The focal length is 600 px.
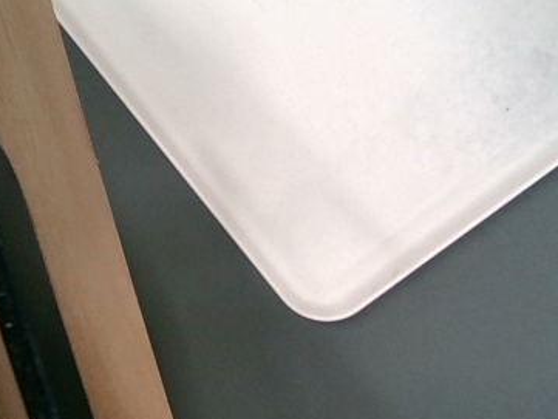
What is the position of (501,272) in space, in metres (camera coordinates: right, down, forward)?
(0.138, 0.039, 0.363)

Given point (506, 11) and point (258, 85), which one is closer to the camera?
point (506, 11)

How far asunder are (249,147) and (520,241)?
17.8cm

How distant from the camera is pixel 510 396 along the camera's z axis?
37.3 cm

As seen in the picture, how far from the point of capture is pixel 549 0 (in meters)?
0.336

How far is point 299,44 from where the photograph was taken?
0.370 meters

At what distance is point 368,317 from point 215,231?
0.116 meters

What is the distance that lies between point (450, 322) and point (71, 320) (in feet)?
0.839

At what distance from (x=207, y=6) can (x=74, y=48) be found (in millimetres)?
96

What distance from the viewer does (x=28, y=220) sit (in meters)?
0.129

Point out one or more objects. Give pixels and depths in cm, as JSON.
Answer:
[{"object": "tray", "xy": [334, 59], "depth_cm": 36.6}, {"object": "handle", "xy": [25, 322], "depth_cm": 11.7}]

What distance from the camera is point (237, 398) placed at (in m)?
0.415

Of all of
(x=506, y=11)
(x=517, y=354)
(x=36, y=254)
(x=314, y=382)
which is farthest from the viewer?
(x=314, y=382)

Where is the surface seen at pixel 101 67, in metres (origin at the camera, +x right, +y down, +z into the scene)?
(-0.117, -0.093, 0.399)

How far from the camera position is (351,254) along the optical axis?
0.381 metres

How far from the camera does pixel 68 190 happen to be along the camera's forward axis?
0.215 meters

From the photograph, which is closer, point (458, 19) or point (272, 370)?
point (458, 19)

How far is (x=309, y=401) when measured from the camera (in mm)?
403
